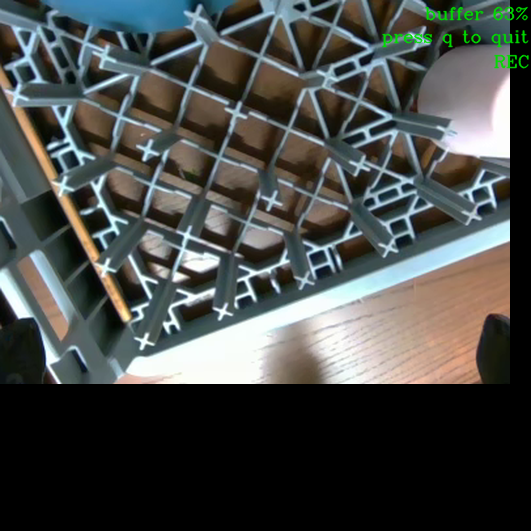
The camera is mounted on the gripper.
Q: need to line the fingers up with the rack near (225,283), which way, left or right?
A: Left.
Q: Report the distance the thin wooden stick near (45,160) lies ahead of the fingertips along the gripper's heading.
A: 215 mm.
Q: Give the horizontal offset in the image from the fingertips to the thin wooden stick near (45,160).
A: Left: 158 mm.
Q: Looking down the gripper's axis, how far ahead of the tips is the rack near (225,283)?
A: 170 mm.
